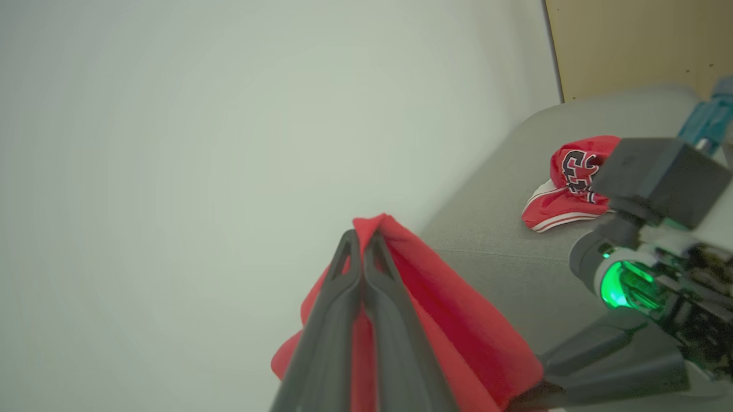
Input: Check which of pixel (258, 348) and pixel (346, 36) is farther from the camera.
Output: pixel (346, 36)
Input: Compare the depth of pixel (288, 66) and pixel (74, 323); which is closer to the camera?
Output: pixel (74, 323)
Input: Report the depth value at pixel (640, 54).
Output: roughly 49.4 inches
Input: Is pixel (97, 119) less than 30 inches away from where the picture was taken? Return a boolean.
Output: true
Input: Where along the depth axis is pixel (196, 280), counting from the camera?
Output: roughly 17.9 inches
